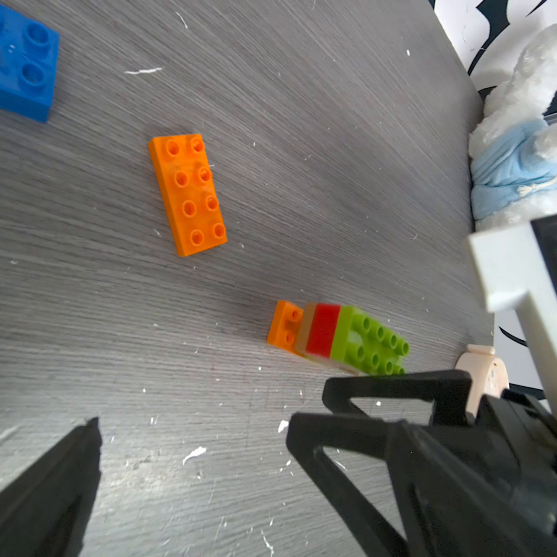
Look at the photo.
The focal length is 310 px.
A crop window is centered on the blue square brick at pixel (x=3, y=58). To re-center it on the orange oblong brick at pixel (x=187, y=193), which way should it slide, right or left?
right

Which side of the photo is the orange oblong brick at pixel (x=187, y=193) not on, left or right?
right

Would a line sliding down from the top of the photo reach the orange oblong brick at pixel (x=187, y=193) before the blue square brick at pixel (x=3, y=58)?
no

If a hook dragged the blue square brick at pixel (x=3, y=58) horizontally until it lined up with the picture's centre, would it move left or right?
right

